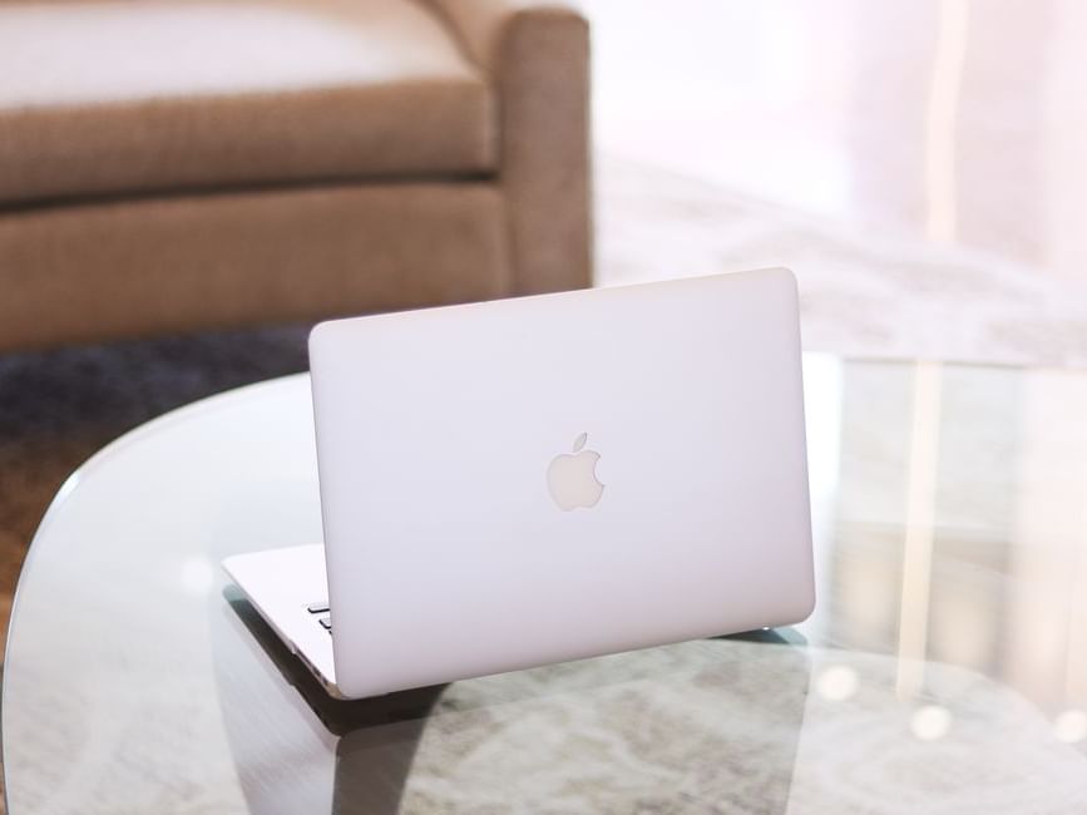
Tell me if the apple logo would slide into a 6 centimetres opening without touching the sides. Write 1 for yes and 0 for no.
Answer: 1
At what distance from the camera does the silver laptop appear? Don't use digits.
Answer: one hundred forty-two centimetres
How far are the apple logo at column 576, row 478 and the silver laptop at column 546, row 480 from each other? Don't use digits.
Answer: two centimetres
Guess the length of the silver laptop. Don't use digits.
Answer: thirty-five centimetres
